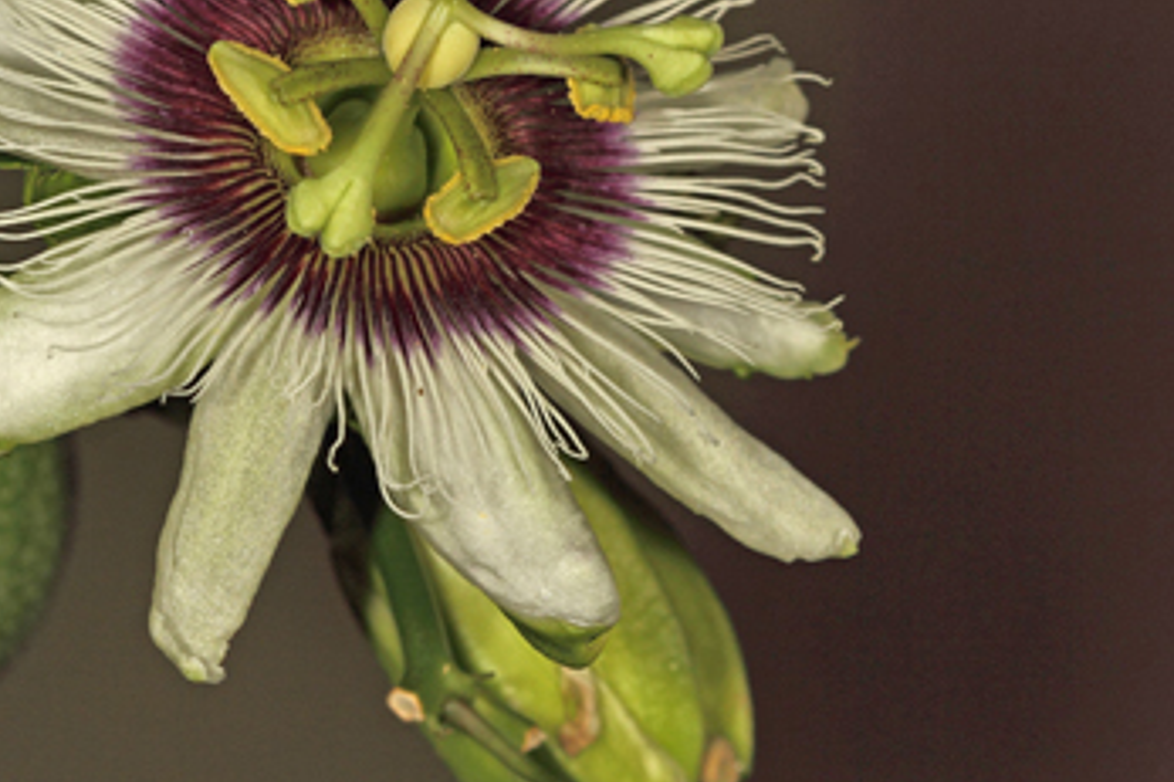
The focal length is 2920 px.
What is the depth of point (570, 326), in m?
0.210
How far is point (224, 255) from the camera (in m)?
0.204
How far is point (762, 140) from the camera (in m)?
0.216
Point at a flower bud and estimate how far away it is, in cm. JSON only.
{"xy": [593, 719], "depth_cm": 21.0}
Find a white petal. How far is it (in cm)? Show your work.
Pixel: (235, 499)
Edges: (181, 671), (282, 343)
Apparent span = sqrt((282 - 181)^2 + (671 - 343)^2) = 343 px
Real span ≈ 2.3 cm
Distance = focal length * real span / apparent span = 2920 * 2.3 / 343 = 19.6 cm
